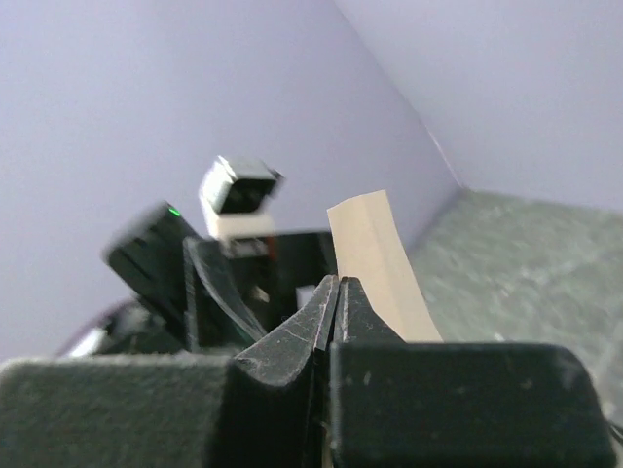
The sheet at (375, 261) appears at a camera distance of 6.7 inches.
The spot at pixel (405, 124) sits 35.0 inches from the camera.
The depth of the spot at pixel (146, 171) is 29.4 inches.
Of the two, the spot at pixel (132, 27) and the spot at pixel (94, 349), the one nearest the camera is the spot at pixel (94, 349).
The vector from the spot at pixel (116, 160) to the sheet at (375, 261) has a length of 26.5 inches.
